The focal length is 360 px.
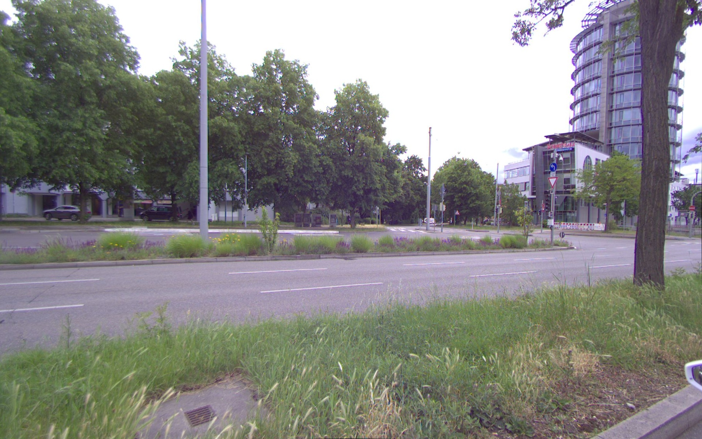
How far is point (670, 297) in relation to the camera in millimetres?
5258

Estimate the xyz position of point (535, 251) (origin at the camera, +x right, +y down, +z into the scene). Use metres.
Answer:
(9.37, 1.47, 18.57)

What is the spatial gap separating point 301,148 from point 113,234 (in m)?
20.7

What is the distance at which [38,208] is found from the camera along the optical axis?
4640 centimetres

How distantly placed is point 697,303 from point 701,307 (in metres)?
0.23

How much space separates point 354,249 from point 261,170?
70.3 ft

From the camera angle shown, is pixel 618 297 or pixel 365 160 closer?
pixel 618 297

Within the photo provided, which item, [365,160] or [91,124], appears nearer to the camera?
[91,124]

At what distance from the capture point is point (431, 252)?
17351 mm

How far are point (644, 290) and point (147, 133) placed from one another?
30.5m

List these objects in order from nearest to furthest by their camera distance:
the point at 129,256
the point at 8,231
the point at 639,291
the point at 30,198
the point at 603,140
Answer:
the point at 639,291, the point at 129,256, the point at 8,231, the point at 30,198, the point at 603,140

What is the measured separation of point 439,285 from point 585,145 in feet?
239

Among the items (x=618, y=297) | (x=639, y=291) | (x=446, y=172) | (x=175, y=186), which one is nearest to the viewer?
(x=618, y=297)

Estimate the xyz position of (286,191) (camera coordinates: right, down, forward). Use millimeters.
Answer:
(-6164, -2710, 33231)

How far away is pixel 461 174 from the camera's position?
2437 inches

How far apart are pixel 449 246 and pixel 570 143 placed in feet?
190

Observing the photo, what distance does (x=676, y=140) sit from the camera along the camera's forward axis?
7570 centimetres

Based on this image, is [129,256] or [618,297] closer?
[618,297]

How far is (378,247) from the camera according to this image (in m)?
16.6

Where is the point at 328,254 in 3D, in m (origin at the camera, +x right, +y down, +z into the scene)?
(-1.05, 1.27, 14.92)

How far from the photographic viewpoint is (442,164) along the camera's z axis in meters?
71.9

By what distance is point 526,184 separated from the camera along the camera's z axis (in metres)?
71.2

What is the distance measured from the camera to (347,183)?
1381 inches
